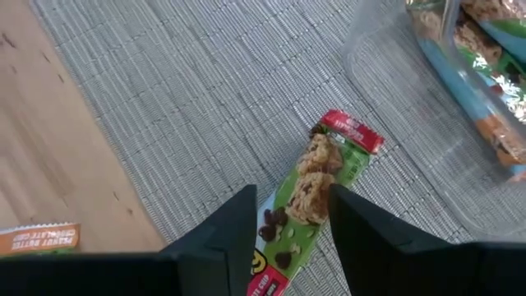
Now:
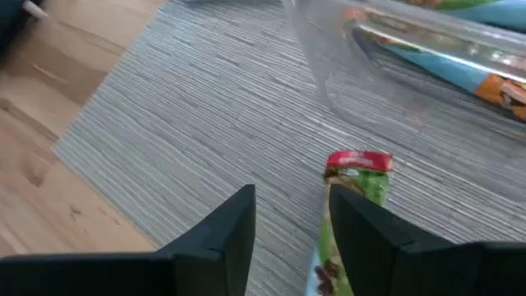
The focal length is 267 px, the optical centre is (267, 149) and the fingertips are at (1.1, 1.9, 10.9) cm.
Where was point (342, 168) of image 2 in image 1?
[332, 130]
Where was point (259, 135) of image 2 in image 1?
[263, 62]
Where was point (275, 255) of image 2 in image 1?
[227, 186]
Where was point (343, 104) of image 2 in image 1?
[358, 72]
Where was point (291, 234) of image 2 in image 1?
[251, 171]
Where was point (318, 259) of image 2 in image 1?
[271, 204]
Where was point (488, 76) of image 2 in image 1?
[489, 116]
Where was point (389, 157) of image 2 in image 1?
[379, 141]
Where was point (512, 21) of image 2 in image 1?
out of view
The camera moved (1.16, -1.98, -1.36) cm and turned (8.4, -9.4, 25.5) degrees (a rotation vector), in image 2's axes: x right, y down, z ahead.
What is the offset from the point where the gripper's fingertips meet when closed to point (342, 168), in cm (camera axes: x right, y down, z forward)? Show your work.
Same point in image 1: (332, 130)
Lens distortion: small
With the camera's turn undone = (332, 130) rotated by (-8.4, 9.4, -25.5) degrees = (372, 131)
Parallax in y = 131 − 168 = -37 px
Pixels from centre = 131 − 149 = -18 px
Depth = (focal length × move down − pixels from centre × move ahead) ÷ parallax = (267 × (-1.98) − (-18) × (-1.36)) ÷ (-37) = (-528.66 − 24.48) ÷ (-37) = -553.14 ÷ (-37) = 14.9 cm
Right of the camera = (x − centre x) × depth ÷ focal length = (342 − 267) × 14.9 ÷ 267 = 4.2 cm
Down from the camera = (y − centre y) × depth ÷ focal length = (168 − 149) × 14.9 ÷ 267 = 1.1 cm
From the fingertips = (right, down, depth) − fingertips = (4.2, 1.1, 14.9) − (1.1, 1.9, 10.9) = (3.1, -0.8, 4.0) cm
Between the fingers? no
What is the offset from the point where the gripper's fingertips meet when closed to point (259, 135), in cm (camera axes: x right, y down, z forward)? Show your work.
Same point in image 1: (263, 62)
Lens distortion: small
With the camera's turn undone = (263, 62) rotated by (-8.4, 9.4, -25.5) degrees = (278, 103)
Parallax in y = 103 − 135 = -32 px
Pixels from centre = 103 − 149 = -46 px
Depth = (focal length × move down − pixels from centre × move ahead) ÷ parallax = (267 × (-1.98) − (-46) × (-1.36)) ÷ (-32) = (-528.66 − 62.56) ÷ (-32) = -591.22 ÷ (-32) = 18.5 cm
Right of the camera = (x − centre x) × depth ÷ focal length = (259 − 267) × 18.5 ÷ 267 = -0.6 cm
Down from the camera = (y − centre y) × depth ÷ focal length = (135 − 149) × 18.5 ÷ 267 = -1.0 cm
From the fingertips = (right, down, depth) − fingertips = (-0.6, -1.0, 18.5) − (1.1, 1.9, 10.9) = (-1.7, -2.9, 7.6) cm
Between the fingers? no
